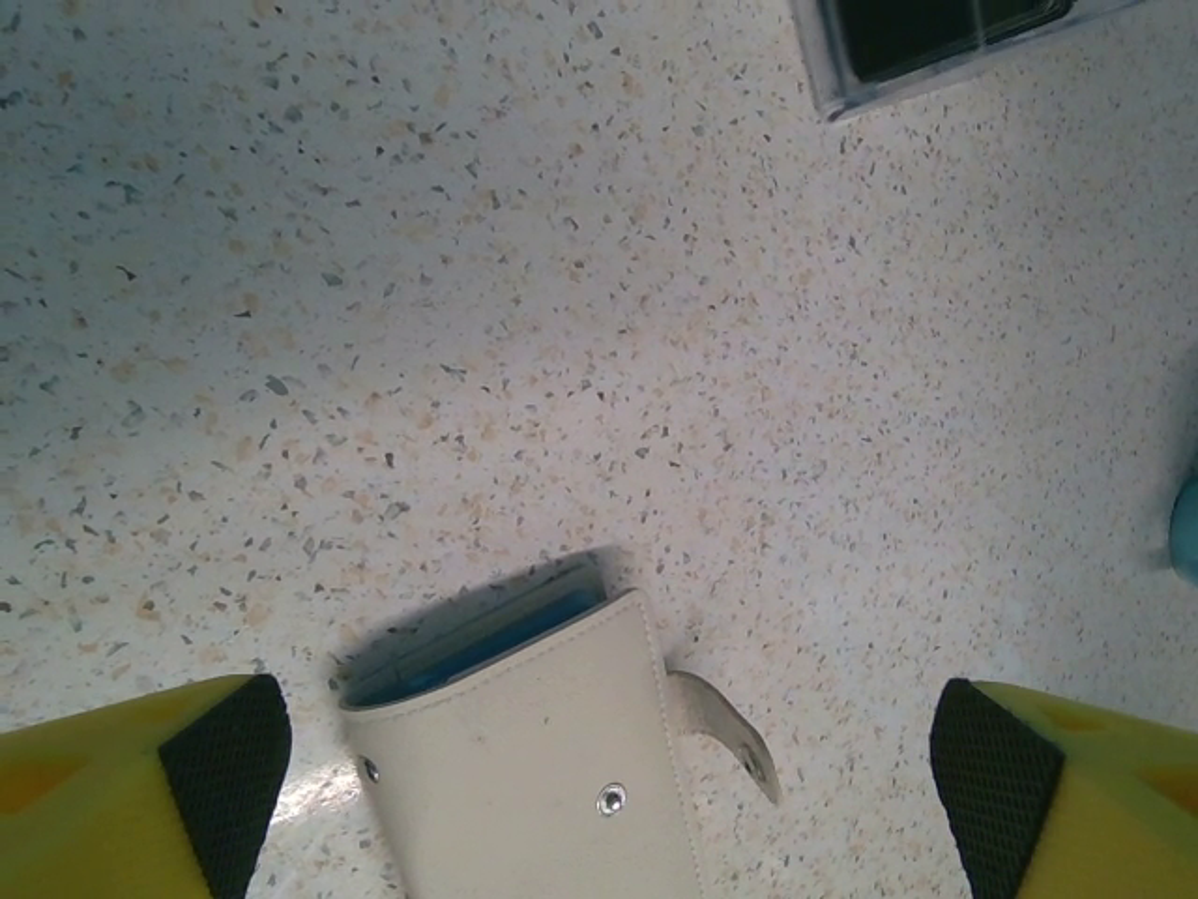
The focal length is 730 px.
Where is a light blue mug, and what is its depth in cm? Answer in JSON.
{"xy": [1183, 529], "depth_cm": 39.1}
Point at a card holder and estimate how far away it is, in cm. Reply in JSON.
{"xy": [526, 778], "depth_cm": 17.4}
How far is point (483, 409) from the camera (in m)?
0.182
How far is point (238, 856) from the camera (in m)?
0.082
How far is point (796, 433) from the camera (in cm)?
24.0
